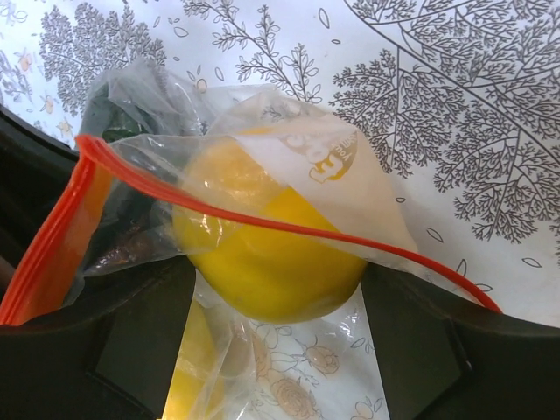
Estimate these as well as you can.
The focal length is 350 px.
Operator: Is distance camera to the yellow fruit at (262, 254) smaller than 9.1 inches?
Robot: Yes.
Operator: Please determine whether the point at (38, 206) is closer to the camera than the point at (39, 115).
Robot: Yes.
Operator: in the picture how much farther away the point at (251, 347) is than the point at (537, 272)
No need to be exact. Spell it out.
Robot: Four inches.
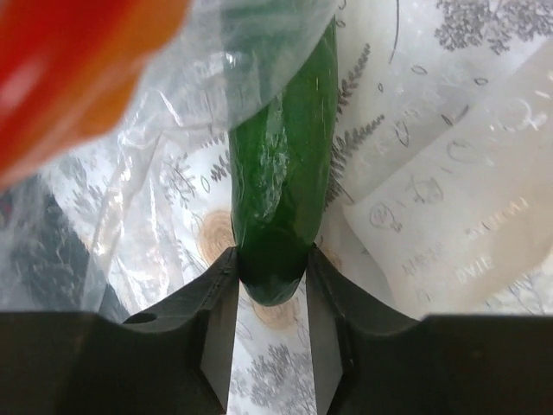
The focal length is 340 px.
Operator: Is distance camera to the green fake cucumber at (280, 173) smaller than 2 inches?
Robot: No.
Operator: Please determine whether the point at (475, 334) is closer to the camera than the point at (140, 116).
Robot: Yes.
